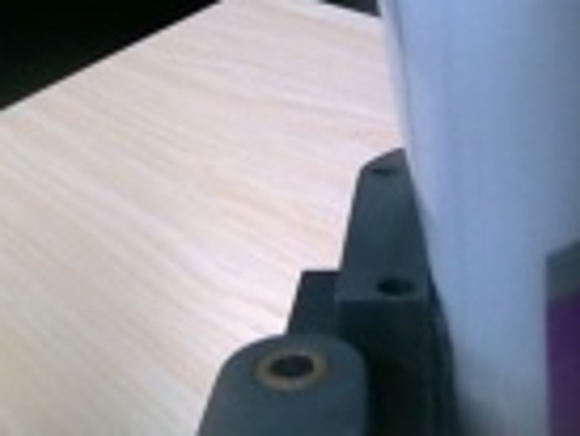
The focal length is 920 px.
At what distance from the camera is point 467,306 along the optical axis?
74 millimetres

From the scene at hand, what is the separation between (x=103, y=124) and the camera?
58.7cm

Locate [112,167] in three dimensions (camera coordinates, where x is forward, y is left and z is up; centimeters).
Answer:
(53.8, 9.8, 3.0)

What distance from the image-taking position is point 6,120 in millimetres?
623

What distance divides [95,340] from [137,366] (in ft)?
0.101

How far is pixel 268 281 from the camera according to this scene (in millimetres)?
420

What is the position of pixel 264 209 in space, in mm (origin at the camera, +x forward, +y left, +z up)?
(468, 11, 5)

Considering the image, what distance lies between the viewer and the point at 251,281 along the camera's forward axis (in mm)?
424

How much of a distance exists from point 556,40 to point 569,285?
2.0cm

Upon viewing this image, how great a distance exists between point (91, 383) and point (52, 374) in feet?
0.069

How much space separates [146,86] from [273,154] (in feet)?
0.474

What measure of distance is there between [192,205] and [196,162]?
41 millimetres

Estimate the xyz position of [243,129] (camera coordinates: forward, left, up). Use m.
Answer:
(0.540, 0.025, 0.052)

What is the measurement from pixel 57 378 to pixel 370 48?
29.5cm

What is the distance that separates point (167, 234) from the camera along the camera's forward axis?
47.2cm

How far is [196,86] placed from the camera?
0.599 metres

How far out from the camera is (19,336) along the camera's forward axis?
1.422 ft

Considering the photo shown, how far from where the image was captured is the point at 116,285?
0.447 metres
